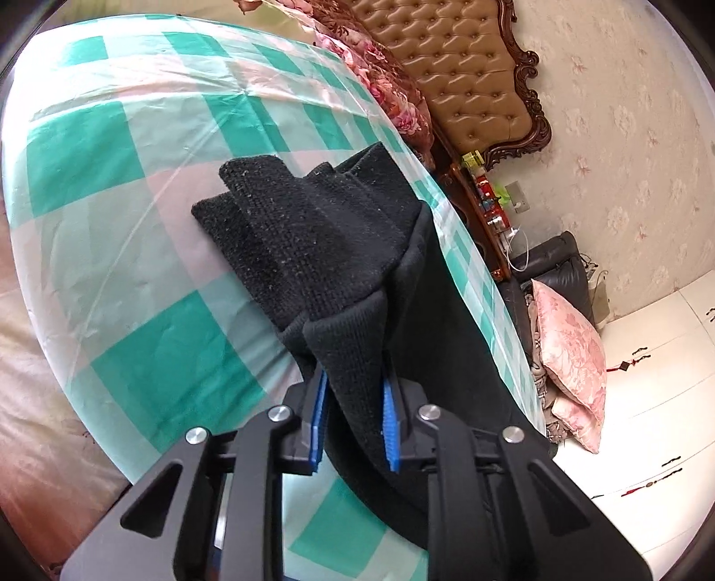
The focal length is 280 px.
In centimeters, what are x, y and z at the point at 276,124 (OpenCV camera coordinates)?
(-5.6, -12.1, 16.4)

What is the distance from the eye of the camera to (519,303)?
100.8 centimetres

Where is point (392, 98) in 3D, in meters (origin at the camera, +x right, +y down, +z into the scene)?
(0.107, -0.564, 0.642)

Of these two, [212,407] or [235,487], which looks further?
[212,407]

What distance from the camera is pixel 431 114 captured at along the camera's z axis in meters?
1.14

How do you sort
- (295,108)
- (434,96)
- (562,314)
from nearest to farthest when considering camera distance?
(295,108)
(562,314)
(434,96)

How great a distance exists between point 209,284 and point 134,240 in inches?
1.48

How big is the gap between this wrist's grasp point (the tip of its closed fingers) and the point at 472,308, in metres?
0.28

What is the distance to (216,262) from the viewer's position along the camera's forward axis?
0.11m

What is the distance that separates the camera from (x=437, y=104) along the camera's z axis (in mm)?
1096

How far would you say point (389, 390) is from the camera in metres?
0.09

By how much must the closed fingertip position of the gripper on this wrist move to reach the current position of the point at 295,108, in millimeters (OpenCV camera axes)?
(-51, -192, 59)

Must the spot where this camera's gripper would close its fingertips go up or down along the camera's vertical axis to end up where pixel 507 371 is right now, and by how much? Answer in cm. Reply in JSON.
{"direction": "down", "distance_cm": 9.9}

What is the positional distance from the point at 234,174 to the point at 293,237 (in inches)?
1.38

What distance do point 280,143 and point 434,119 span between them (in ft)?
4.37

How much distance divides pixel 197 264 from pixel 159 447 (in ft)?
0.24

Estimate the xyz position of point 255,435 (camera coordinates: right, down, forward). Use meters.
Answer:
(-0.027, 0.038, 0.064)

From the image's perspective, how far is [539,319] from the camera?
0.93 meters

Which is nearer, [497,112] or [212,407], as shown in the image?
[212,407]

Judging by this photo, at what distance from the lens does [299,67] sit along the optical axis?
232 mm

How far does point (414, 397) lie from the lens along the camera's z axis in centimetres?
8.5

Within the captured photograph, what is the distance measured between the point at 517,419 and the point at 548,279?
3.844 ft

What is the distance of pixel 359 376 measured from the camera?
0.306 ft

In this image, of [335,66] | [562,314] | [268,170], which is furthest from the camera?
[562,314]

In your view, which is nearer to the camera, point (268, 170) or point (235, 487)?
point (235, 487)

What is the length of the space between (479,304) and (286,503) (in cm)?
38.6

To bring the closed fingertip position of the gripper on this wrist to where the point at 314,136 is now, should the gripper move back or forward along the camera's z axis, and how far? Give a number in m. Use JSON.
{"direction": "forward", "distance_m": 0.069}
